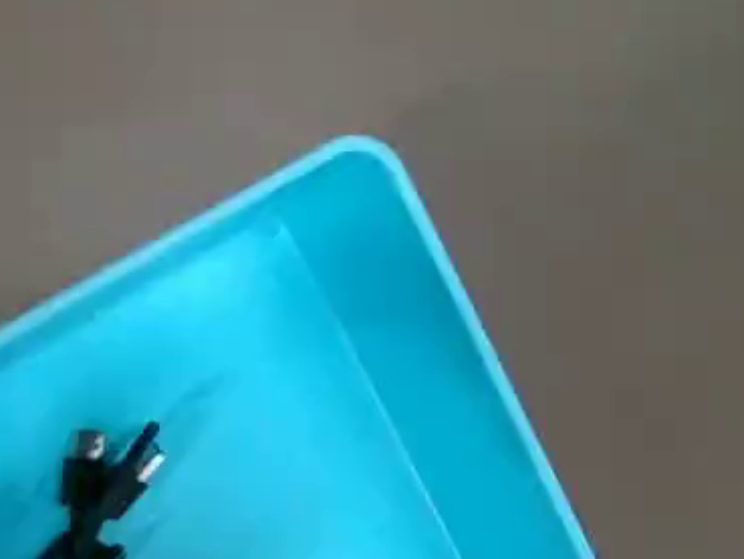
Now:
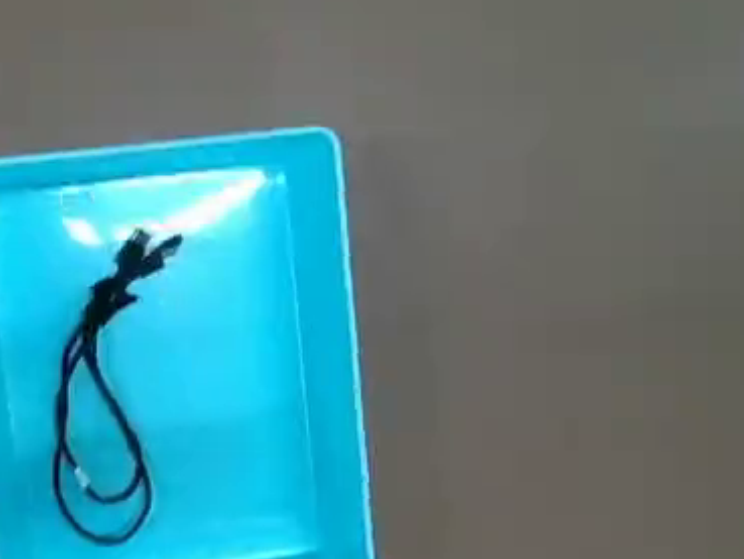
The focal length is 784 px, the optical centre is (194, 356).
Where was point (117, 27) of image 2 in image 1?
out of view
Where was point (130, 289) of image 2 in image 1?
[104, 538]
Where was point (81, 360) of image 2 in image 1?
out of view
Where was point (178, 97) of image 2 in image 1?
[56, 181]
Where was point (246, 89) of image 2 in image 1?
[168, 118]
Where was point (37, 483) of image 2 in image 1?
out of view
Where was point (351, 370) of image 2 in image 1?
out of view
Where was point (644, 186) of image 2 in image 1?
out of view
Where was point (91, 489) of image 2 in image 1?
out of view
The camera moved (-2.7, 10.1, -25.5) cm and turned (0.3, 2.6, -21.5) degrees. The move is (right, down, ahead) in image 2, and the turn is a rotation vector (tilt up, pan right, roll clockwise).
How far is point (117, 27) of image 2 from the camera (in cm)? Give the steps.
Same point in image 1: out of view, so can't triangulate
Depth by eye ≈ 54.2 cm
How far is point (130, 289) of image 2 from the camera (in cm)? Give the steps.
Same point in image 1: (104, 538)
Lens distortion: small
Without the rotation = (104, 538) rotated by (-0.3, -2.6, 21.5) degrees = (6, 491)
Parallax in y = 491 − 289 = 202 px
Pixels from centre = 491 − 356 = 135 px
Depth = (focal length × move down − pixels from centre × move ahead) / parallax = (784 × 10.1 − 135 × (-25.5)) / 202 = (7918.4 − (-3442.5)) / 202 = 11360.9 / 202 = 56.2 cm
